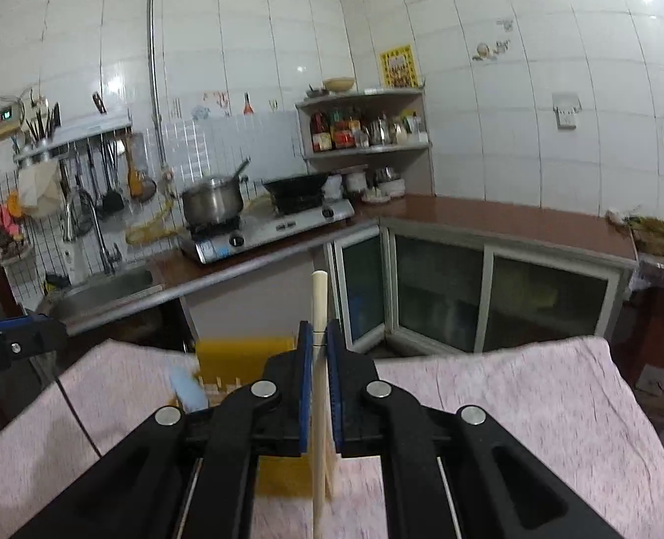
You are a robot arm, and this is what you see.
Q: How far is the spot at pixel <266, 0> from me, looking through this camera?
A: 127 centimeters
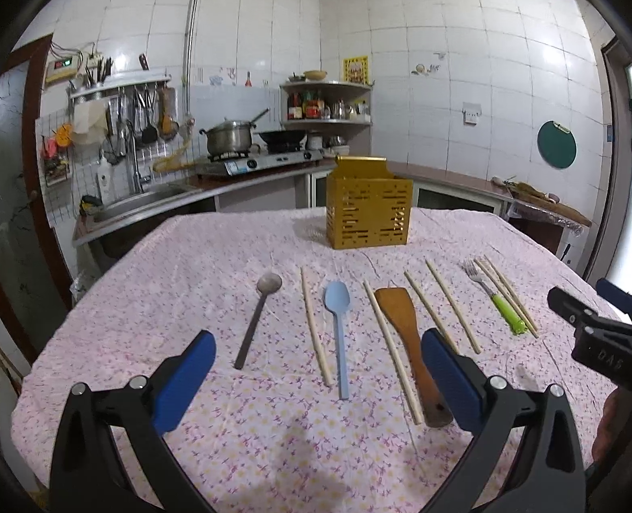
Q: How far is the spot at pixel <264, 117> from me, looking through this camera?
A: 163 centimeters
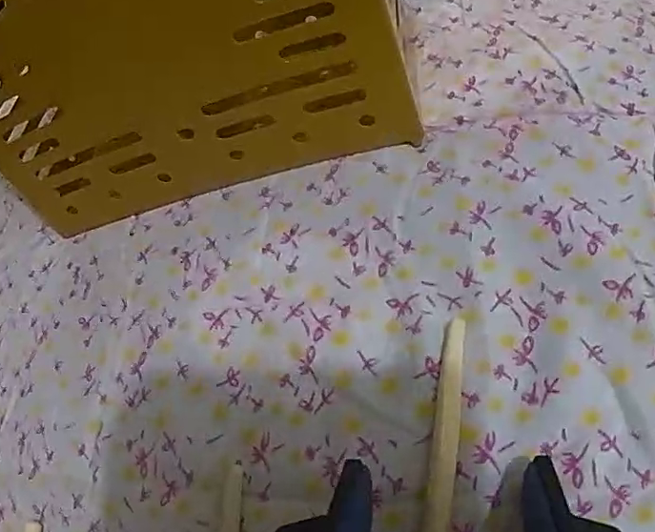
Q: How far is the spot at pixel <25, 328> from me, looking through this camera?
A: 20 centimeters
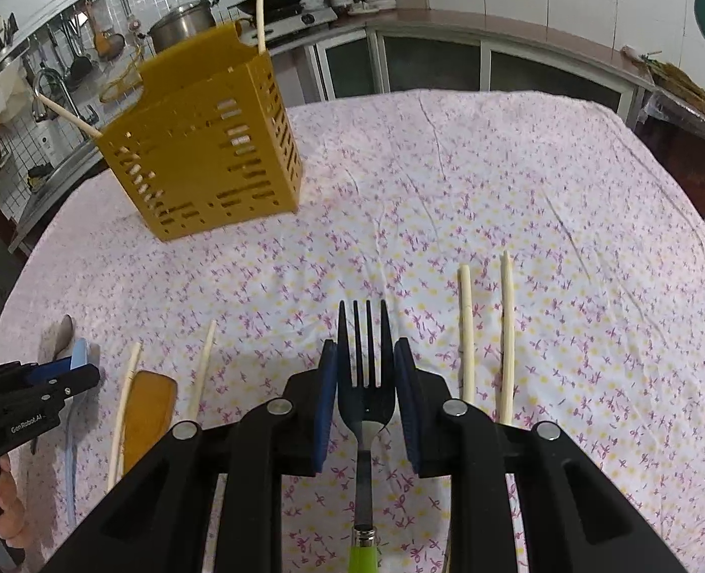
Q: How far is the spot at pixel <383, 16> from me, looking through this camera?
A: 100 centimeters
